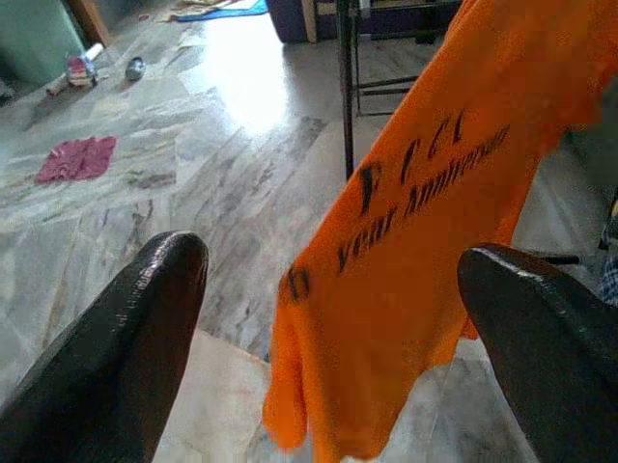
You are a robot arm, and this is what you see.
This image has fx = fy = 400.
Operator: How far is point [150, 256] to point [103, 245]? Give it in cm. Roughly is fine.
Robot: 109 cm.
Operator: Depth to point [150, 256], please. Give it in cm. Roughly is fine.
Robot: 8 cm.
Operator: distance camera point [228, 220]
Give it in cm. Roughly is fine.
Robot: 104 cm.
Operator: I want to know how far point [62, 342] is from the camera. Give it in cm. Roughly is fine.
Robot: 6 cm.
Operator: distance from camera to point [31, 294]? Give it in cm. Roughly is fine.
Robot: 96 cm.
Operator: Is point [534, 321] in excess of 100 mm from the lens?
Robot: No.
